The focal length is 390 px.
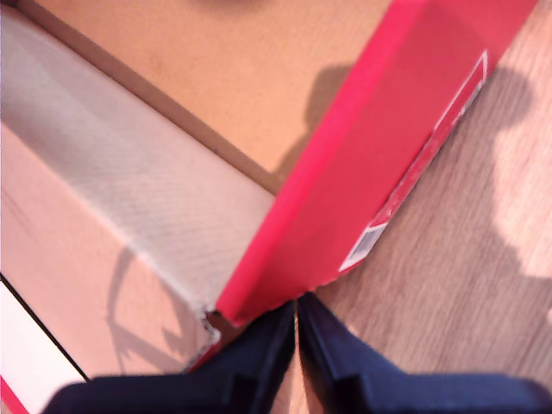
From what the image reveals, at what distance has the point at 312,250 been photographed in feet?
0.342

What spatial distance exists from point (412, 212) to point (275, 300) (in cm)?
10.6

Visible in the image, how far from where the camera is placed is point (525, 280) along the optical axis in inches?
6.55

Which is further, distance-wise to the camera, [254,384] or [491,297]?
[491,297]

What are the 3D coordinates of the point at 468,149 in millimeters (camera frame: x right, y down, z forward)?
(81, -29, 175)

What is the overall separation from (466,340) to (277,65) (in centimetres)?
16.4

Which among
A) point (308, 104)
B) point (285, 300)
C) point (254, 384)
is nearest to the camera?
point (254, 384)

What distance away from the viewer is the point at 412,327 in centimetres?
18.8

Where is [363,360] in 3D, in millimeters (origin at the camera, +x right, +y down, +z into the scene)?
(16, 31, 83)

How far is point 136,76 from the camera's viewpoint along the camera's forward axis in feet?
0.832

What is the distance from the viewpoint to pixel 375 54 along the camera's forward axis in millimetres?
79

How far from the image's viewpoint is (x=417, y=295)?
0.186m

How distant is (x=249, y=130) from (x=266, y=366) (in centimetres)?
15.7

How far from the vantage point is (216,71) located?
225 mm

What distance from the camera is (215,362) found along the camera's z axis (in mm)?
84

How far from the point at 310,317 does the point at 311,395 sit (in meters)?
0.020

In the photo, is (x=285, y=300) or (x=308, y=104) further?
(x=308, y=104)

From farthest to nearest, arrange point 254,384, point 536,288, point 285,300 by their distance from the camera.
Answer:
point 536,288, point 285,300, point 254,384

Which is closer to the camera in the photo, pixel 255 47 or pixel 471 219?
pixel 471 219

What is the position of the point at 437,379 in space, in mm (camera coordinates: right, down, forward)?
(22, 24, 56)

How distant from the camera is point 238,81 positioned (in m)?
0.219

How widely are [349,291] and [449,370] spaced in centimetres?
5.7

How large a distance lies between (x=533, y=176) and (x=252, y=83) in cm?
14.4
